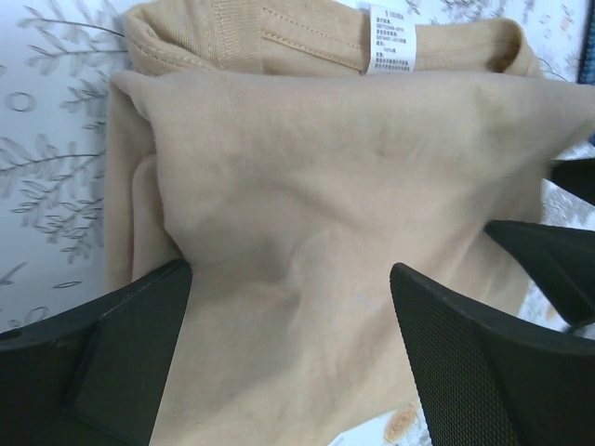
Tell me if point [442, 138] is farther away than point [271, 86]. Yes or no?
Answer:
Yes
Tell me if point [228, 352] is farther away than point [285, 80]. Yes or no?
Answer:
Yes
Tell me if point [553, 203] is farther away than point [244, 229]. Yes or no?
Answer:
Yes
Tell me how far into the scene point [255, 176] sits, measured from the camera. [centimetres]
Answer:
Approximately 14.2 centimeters
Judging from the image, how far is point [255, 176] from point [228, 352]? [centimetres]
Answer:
Approximately 8.4 centimeters
